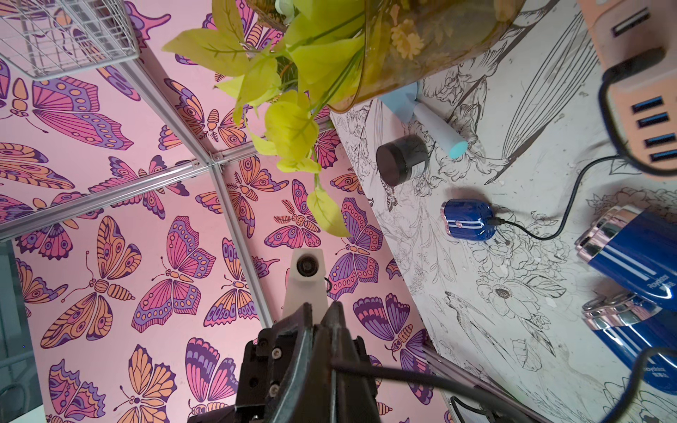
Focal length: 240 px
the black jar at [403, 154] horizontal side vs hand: Right.
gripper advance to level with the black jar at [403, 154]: 31.2 cm.
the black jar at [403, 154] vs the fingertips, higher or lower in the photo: Higher.
